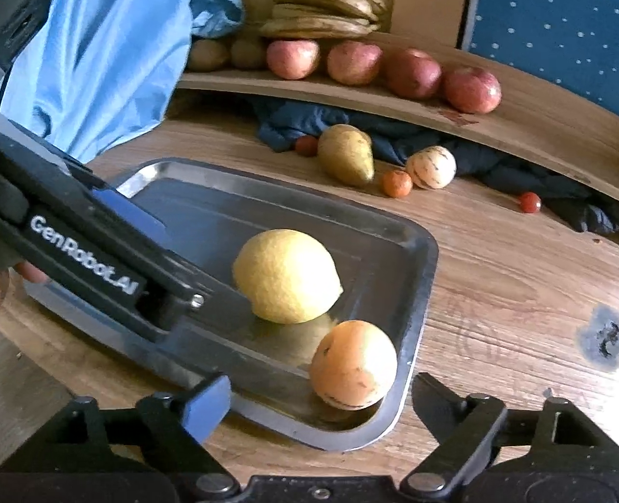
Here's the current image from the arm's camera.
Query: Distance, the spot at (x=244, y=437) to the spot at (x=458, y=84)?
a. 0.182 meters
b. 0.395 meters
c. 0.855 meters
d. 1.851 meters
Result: b
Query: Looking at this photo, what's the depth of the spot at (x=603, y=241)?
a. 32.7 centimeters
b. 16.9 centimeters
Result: a
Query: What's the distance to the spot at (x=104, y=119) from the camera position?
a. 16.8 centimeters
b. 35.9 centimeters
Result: b
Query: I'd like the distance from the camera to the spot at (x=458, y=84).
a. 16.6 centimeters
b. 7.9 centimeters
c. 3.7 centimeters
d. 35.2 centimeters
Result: d
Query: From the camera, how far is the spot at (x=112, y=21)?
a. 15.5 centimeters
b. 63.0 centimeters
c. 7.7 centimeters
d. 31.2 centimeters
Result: d
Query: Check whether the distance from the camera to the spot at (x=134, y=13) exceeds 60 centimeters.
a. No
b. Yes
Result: a
